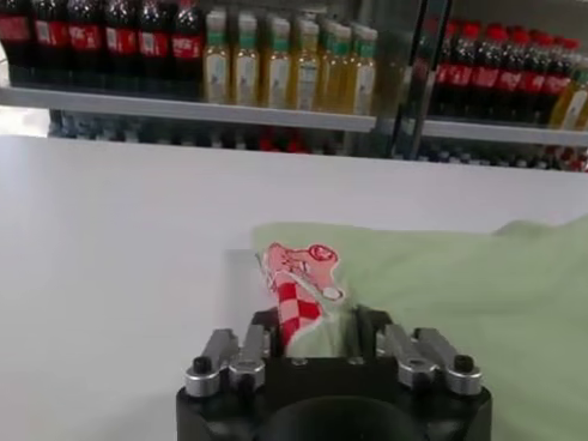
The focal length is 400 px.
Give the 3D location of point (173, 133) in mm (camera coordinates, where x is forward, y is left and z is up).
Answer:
(1168, 356, 255)

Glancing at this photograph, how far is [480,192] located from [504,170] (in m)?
0.097

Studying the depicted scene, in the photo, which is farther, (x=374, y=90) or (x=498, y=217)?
(x=374, y=90)

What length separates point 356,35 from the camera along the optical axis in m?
0.979

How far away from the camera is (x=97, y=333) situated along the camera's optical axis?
21.2 cm

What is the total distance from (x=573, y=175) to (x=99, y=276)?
0.582 metres

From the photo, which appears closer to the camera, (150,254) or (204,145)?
(150,254)

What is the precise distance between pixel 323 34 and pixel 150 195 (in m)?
0.791

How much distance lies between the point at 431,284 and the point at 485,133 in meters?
0.946

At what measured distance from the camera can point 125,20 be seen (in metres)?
0.855

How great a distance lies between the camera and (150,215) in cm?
32.4

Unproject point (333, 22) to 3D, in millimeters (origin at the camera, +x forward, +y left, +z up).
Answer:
(991, -99, 494)

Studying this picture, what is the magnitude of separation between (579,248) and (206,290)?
276mm

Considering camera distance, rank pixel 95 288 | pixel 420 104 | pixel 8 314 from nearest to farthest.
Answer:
pixel 8 314, pixel 95 288, pixel 420 104

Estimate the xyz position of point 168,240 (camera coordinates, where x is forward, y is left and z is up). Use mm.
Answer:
(297, 94, -15)

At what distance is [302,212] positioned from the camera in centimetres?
35.8

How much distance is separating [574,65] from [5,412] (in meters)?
1.379

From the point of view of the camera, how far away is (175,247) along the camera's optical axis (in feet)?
0.952

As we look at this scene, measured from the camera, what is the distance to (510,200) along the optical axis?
43.6 cm

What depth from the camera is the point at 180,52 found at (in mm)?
895

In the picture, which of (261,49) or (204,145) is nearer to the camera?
(261,49)

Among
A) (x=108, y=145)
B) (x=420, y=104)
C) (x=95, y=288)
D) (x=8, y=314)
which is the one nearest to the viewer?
(x=8, y=314)

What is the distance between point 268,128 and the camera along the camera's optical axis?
1.171 meters
